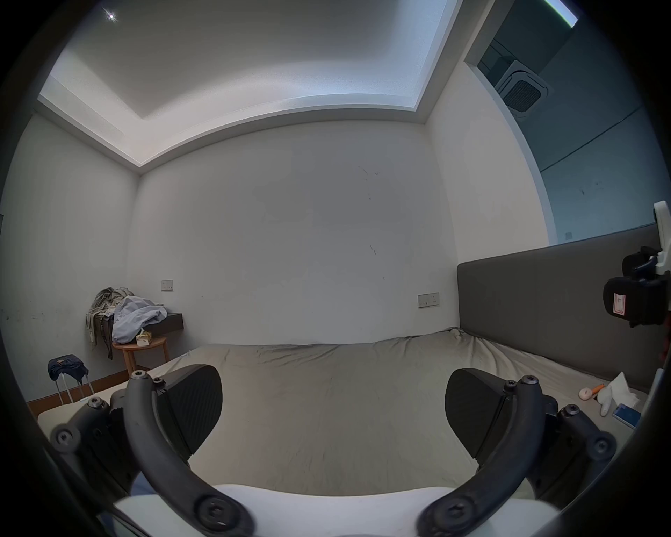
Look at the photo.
The distance from the camera to the point at (x=323, y=344) minus the distance to the point at (x=350, y=439) comes out to 0.92m.
The distance between the lens and the point at (x=461, y=229) is 1.29m.
In the comparison between the point at (x=300, y=351) and the point at (x=381, y=180), the closer to the camera is the point at (x=300, y=351).
The distance from the point at (x=350, y=439) to the point at (x=461, y=229) is 1.48m.
The depth of the point at (x=313, y=230) is 1.40m.
The picture puts the point at (x=403, y=160) at a depth of 1.44m.
The vector from the point at (x=313, y=230) to the point at (x=381, y=180) has a length of 0.66m.
